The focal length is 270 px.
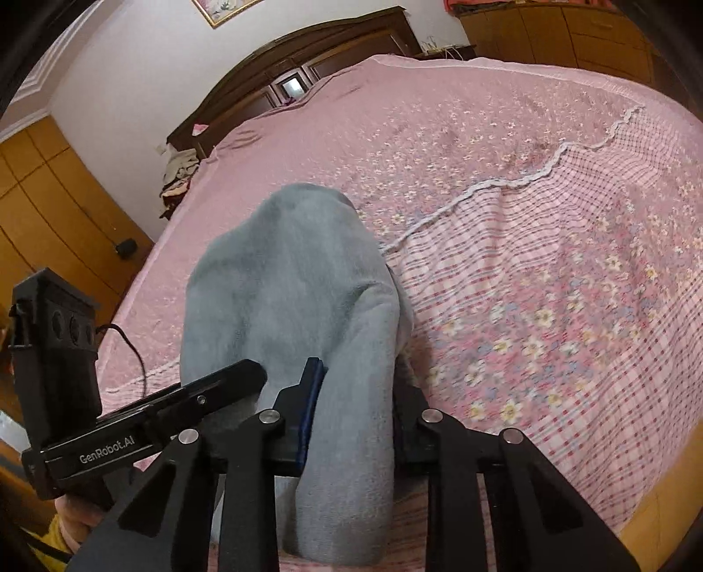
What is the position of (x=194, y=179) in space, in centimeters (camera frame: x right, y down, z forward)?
(-99.4, -74.1, 140.7)

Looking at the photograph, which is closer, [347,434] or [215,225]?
[347,434]

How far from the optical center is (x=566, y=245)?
126mm

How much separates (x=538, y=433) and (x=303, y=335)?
12.9 centimetres

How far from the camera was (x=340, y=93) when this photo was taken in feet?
3.147

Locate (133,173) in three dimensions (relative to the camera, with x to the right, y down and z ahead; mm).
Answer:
(-1896, -1070, 1618)

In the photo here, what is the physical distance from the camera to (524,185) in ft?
0.583

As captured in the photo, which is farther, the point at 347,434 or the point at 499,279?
the point at 499,279

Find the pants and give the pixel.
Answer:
(298, 281)

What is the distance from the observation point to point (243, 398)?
0.495ft

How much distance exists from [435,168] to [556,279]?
166mm

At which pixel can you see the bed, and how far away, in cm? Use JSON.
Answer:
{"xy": [548, 229], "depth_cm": 14.1}

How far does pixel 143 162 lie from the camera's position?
1591 millimetres

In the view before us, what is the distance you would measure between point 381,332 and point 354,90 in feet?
3.639

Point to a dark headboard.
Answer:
(307, 57)

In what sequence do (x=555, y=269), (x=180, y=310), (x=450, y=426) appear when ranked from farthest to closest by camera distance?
(x=180, y=310), (x=555, y=269), (x=450, y=426)

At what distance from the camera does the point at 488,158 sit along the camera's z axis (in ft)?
0.688

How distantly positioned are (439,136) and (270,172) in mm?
392

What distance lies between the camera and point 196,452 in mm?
60

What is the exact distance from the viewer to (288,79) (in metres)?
1.384
